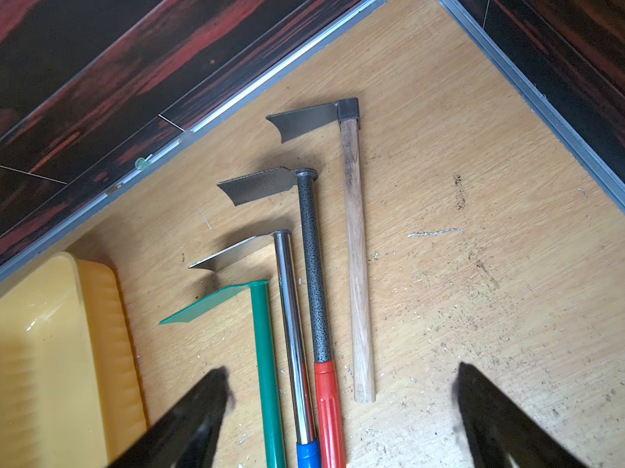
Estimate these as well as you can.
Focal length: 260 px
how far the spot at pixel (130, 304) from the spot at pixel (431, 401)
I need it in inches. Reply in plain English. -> The distance separating the spot at pixel (130, 304) and the spot at pixel (431, 401) is roughly 18.9 inches.
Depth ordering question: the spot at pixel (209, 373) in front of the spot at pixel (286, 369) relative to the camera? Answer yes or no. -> Yes.
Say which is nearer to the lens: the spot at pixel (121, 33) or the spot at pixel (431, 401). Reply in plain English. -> Checking the spot at pixel (121, 33) against the spot at pixel (431, 401), the one with less depth is the spot at pixel (431, 401).
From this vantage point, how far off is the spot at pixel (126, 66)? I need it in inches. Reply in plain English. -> The spot at pixel (126, 66) appears at a camera distance of 15.6 inches.
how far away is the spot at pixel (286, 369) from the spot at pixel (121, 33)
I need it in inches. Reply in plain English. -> The direct distance between the spot at pixel (121, 33) and the spot at pixel (286, 369) works out to 18.2 inches.
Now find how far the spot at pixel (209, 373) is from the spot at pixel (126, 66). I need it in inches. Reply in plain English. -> The vector from the spot at pixel (126, 66) to the spot at pixel (209, 373) has a length of 18.2 inches.
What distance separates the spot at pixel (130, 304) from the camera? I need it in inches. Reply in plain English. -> From the viewpoint of this photo, the spot at pixel (130, 304) is 18.5 inches away.
